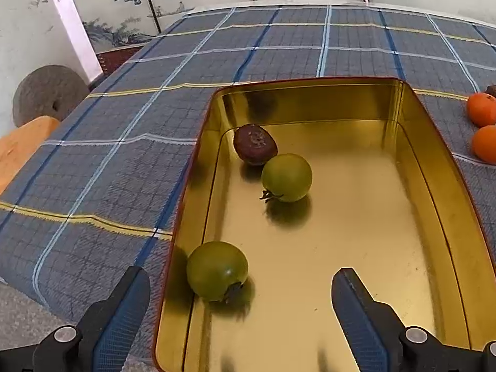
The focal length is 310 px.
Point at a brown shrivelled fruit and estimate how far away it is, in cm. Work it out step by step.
Pixel: (255, 144)
Endpoints: (238, 156), (268, 132)
Size in the image = √((268 − 238)² + (156 − 132)²) = 38 px
True size ≈ 3.2 cm
Depth = focal length × true size / size in the image = 310 × 3.2 / 38 = 26.1 cm
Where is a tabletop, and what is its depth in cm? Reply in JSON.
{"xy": [116, 169], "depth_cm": 29.7}
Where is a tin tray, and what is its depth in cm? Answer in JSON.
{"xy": [462, 200], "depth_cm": 15.8}
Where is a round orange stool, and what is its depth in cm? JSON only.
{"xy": [8, 160], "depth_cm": 69.0}
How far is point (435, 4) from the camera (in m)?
0.705
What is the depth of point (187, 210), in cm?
19.1
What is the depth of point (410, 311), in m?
0.161
